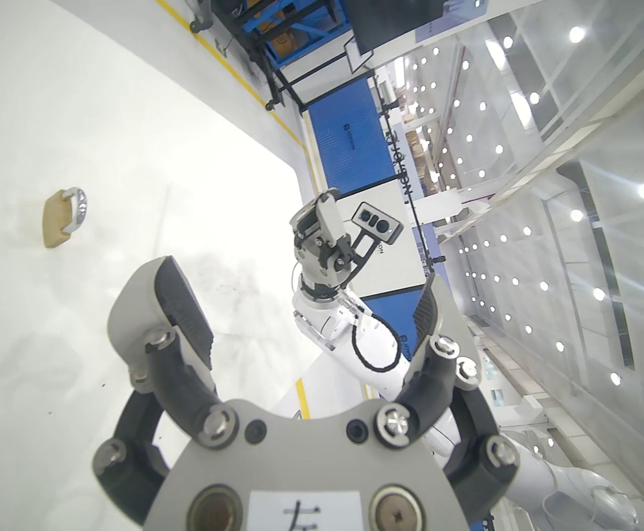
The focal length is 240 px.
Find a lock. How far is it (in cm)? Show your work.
Position in the image: (61, 219)
Endpoints: (64, 189), (64, 242)
Apparent size = 242 − 189 = 53 px
Physical size ≈ 4.4 cm
Depth = focal length × physical size / apparent size = 240 × 4.4 / 53 = 19.9 cm
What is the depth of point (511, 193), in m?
4.255
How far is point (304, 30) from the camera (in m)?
2.383
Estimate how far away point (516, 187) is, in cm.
403.0
